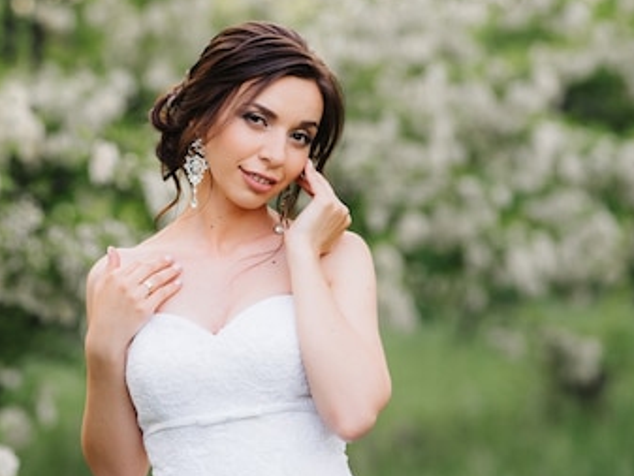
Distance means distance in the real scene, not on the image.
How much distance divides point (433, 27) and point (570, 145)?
1.35 meters

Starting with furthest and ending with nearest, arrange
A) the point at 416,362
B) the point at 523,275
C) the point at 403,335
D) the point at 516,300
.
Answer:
1. the point at 403,335
2. the point at 416,362
3. the point at 516,300
4. the point at 523,275

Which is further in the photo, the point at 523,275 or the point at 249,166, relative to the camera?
the point at 523,275

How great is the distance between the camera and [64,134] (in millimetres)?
6533

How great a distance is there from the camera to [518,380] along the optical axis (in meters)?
11.4

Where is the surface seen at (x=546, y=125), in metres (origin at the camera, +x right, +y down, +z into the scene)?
(1.65, -0.82, 8.49)

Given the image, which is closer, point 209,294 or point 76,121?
point 209,294

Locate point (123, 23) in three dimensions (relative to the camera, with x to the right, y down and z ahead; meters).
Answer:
(-1.32, -1.46, 7.82)

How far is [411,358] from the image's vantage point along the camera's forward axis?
1516 cm

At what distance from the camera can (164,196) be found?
5.71 meters

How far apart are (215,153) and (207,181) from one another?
150mm

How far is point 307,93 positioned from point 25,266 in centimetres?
368

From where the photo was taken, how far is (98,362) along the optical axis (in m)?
2.46

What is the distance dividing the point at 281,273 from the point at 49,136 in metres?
4.49

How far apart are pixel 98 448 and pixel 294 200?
0.74 meters

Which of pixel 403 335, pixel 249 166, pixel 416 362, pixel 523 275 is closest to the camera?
pixel 249 166

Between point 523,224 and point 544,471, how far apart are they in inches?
69.7

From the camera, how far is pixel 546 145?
27.7 ft

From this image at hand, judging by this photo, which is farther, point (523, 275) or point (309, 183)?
point (523, 275)

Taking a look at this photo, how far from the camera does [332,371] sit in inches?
91.1

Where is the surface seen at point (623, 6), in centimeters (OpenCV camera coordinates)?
(267, -202, 1031)

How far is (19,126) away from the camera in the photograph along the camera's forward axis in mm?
5873

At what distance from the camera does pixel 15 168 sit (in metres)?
6.81
